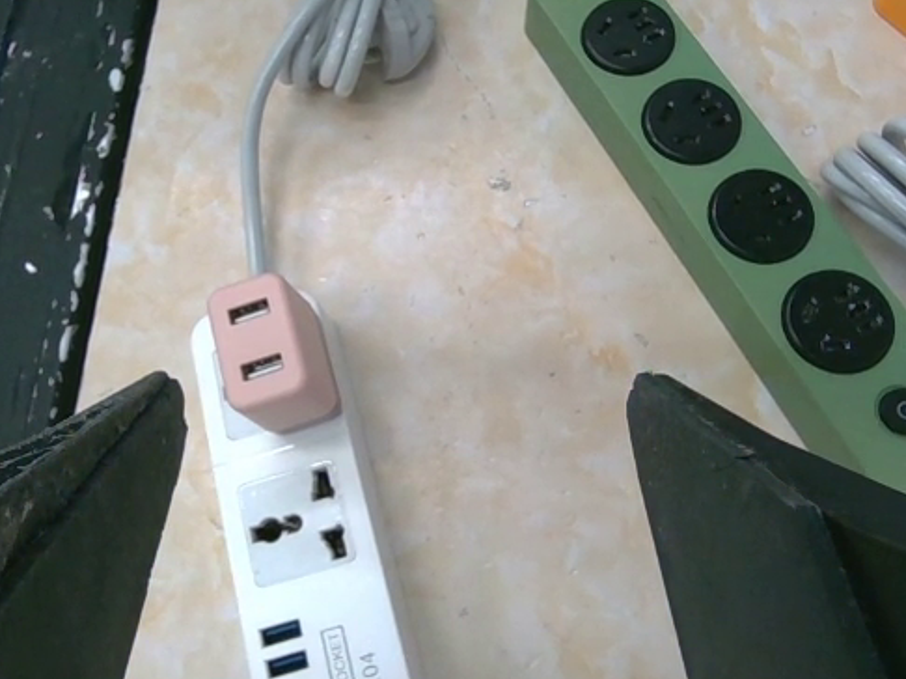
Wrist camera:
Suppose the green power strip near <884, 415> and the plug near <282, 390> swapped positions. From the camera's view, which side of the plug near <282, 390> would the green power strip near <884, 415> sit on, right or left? left
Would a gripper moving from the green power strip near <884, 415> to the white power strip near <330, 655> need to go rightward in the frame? no
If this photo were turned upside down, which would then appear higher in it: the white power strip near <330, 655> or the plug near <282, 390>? the white power strip
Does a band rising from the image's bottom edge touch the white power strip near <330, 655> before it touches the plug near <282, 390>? yes
